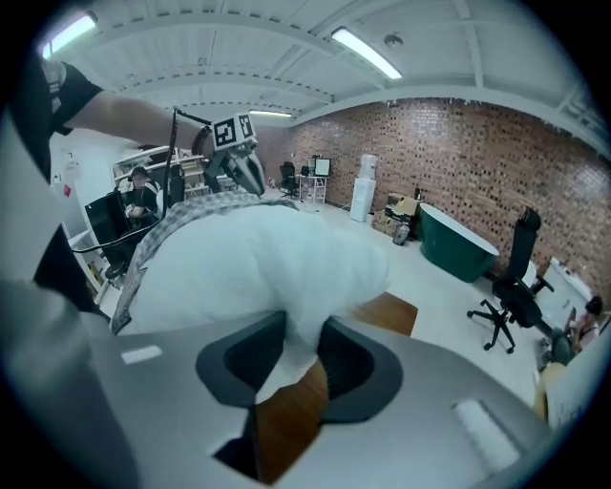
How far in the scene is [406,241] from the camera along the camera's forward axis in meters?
2.113

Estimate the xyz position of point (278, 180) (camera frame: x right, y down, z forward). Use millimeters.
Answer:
(-1089, -2628, 5682)

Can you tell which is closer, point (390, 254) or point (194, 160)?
point (390, 254)

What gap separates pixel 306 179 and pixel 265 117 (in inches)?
94.67

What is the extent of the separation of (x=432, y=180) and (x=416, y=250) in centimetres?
116.4

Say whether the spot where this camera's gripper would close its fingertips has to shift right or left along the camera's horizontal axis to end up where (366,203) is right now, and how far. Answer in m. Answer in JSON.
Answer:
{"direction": "right", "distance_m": 1.164}

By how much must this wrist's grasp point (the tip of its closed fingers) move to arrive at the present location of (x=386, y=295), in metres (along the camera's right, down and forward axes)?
(0.216, 0.081, 0.221)

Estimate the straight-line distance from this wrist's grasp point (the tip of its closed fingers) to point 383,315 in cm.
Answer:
27.4

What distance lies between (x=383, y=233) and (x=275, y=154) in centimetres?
532.3

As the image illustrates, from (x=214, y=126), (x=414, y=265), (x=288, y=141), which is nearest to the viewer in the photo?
(x=214, y=126)

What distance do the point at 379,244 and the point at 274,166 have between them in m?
5.482

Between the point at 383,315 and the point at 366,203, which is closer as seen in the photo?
the point at 383,315

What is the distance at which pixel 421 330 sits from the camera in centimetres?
84.7

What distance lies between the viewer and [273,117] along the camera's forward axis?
139.77 inches

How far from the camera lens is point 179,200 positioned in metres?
1.340

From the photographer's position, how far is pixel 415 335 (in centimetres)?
82.2

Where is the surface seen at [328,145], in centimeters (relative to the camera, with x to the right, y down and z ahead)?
(61.6, -245.1, 319.9)

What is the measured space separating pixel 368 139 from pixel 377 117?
0.470 metres

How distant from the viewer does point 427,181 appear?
1.792 meters

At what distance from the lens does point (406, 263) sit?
1615mm

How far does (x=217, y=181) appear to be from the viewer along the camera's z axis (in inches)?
98.38

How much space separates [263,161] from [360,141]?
537.5 cm

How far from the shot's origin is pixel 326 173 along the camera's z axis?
329.4cm

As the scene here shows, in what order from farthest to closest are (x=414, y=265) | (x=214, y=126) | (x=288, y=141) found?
(x=288, y=141)
(x=414, y=265)
(x=214, y=126)

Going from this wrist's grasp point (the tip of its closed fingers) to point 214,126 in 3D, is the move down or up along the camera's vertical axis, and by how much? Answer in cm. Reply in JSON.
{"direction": "up", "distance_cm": 29.8}

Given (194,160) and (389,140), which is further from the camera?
(194,160)

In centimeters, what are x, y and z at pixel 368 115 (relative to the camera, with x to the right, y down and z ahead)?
(127.9, -253.5, 214.9)
